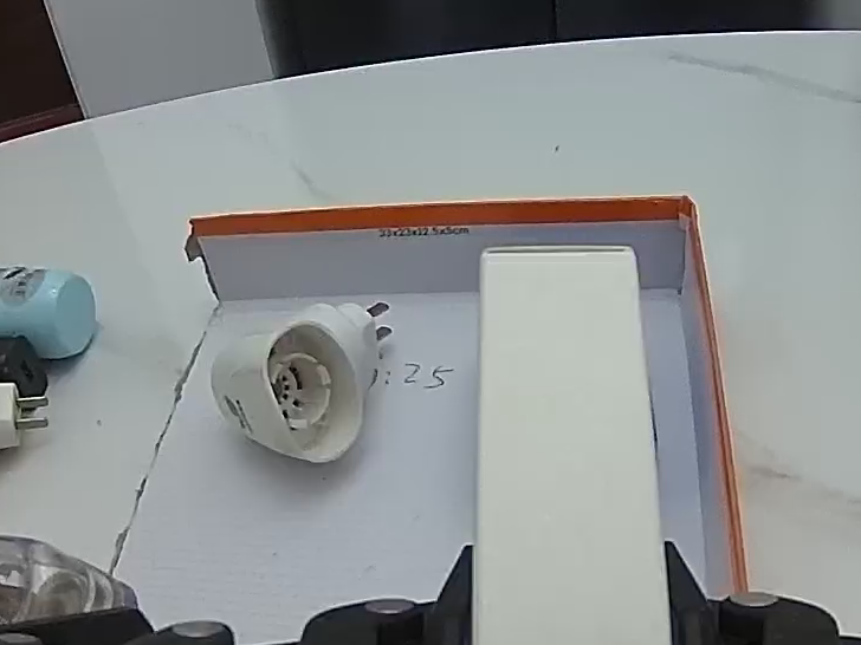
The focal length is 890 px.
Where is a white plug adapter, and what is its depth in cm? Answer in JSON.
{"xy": [296, 382], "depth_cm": 30.9}
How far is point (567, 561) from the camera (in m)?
0.102
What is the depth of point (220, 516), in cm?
32.0
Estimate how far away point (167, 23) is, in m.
1.216
